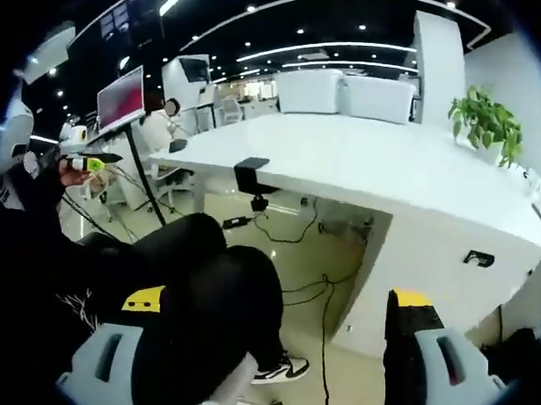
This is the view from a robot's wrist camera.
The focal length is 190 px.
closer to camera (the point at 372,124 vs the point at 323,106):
point at 372,124
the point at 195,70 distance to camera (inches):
65.3
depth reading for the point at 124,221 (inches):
60.7
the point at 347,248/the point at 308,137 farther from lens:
point at 347,248
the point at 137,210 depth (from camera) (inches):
67.0
